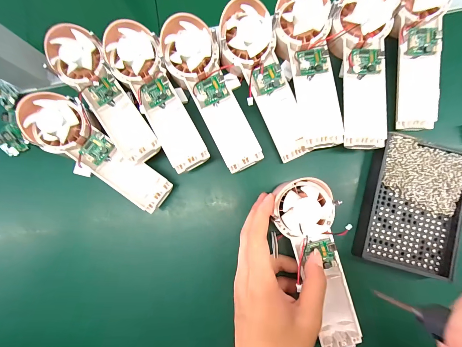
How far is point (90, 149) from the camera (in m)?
0.245
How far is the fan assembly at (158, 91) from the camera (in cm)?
27.5
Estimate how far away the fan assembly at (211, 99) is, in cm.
27.0
